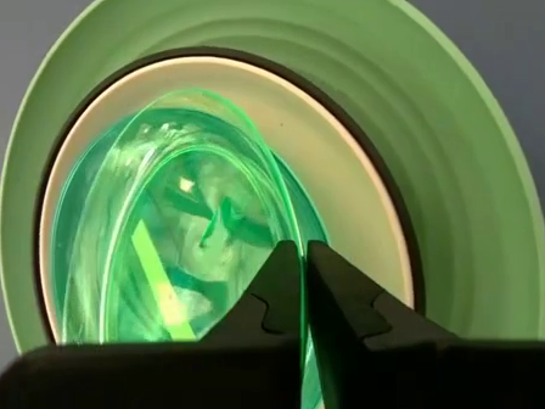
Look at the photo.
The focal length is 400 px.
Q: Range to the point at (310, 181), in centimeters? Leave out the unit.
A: 14.0
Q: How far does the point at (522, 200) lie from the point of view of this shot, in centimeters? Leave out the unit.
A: 11.1
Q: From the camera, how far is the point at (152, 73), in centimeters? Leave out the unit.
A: 16.2
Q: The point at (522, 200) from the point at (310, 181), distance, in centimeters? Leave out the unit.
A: 6.4
